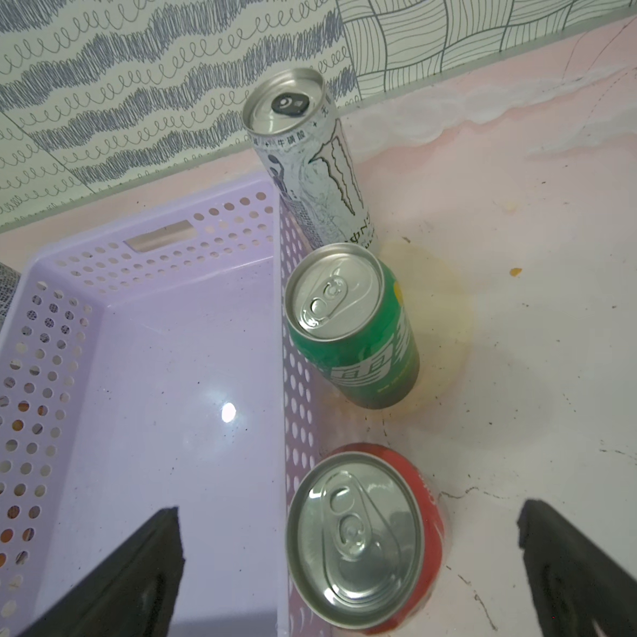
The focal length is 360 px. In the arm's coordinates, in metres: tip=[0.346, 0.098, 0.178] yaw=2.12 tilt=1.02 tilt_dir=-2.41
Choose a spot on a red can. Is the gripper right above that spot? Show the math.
Red can: at (361, 539)
Where the gripper would land: (385, 531)
Gap right in the picture: about -0.010 m
Gap up in the picture: about -0.002 m
Picture right, in the arm's axes = (cos(yaw), sin(yaw)) = (cos(2.12), sin(2.12)) = (-0.522, 0.853)
Picture up, in the arm's axes = (-sin(yaw), cos(yaw)) = (-0.853, -0.522)
Move = gap right * picture right + gap up * picture up = -0.010 * (-0.522, 0.853) + (-0.002) * (-0.853, -0.522) = (0.007, -0.007) m
Goal = tip + move = (0.346, 0.098) + (0.007, -0.007) = (0.353, 0.091) m
Distance to move = sqrt(0.007^2 + (-0.007)^2) = 0.010 m
Lined up (within 0.02 m)? 0.010 < 0.02, so yes
